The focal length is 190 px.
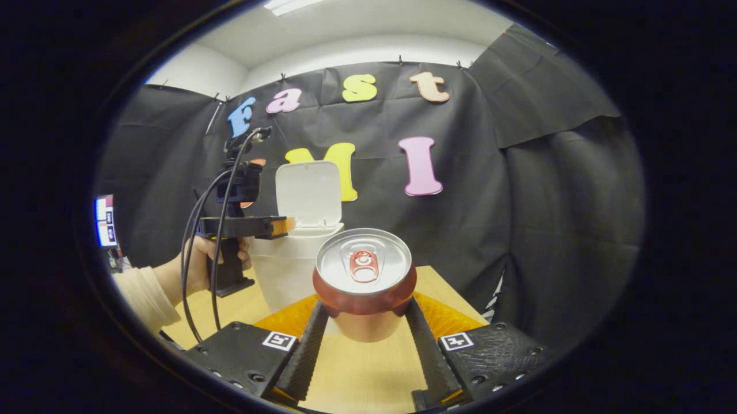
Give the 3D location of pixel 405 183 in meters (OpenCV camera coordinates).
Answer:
(0.148, -0.144, 0.763)

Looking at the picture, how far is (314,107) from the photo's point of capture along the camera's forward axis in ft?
2.661

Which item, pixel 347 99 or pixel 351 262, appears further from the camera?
pixel 347 99

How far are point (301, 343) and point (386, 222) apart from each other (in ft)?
2.398

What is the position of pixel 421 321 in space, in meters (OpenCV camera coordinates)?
(0.030, 0.073, 0.088)

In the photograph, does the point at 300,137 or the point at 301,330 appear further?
the point at 300,137

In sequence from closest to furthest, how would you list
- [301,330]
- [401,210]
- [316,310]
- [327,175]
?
[301,330] → [316,310] → [327,175] → [401,210]

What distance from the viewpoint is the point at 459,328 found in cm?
7.4

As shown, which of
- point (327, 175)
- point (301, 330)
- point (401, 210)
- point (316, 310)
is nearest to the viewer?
point (301, 330)

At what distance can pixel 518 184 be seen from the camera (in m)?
0.594

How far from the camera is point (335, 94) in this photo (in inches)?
31.26

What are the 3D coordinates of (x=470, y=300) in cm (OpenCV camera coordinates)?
(53.1, 53.2, 77.1)

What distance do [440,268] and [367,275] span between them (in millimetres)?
798

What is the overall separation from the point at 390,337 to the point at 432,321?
35.9 centimetres

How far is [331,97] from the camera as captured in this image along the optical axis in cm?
79.7

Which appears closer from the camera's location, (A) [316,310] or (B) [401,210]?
(A) [316,310]

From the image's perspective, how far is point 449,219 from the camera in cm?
75.8

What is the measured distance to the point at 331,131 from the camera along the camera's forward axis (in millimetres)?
804

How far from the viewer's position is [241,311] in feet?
1.242

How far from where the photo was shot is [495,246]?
71.9 cm

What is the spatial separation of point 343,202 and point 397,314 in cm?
73.2

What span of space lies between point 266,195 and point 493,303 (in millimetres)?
1439

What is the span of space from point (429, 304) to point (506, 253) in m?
0.881
